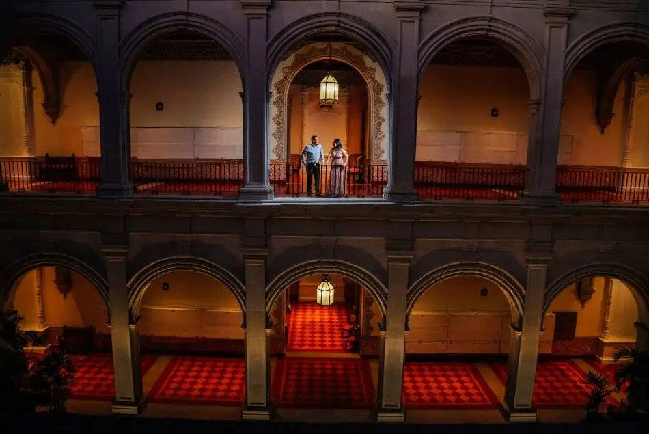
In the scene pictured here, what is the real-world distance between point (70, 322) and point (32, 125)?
5637mm

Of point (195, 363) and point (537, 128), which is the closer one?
point (537, 128)

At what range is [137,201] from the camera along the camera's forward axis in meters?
10.5

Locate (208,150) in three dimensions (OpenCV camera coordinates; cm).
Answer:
(-319, -183, 1403)

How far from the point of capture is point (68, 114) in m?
14.0

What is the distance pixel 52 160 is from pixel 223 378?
7.45m

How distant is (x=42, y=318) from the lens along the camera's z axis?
14469mm

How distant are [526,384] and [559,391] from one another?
8.09 ft

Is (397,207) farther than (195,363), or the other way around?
(195,363)

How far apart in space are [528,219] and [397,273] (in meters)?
2.95

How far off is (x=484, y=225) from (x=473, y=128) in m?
4.33

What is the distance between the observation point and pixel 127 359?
1121 centimetres

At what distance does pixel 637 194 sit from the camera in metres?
13.3

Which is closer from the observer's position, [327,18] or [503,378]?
[327,18]

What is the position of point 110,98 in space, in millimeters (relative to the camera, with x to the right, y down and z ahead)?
(-4419, -2452, 10500)

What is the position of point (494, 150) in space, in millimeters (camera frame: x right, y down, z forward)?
(4691, -1831, 14062)

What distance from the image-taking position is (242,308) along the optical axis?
36.2 feet

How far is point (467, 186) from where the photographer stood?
1209 centimetres

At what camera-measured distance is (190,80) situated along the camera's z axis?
45.7 feet

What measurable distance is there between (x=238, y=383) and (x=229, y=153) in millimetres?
6107

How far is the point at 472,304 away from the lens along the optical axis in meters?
14.4
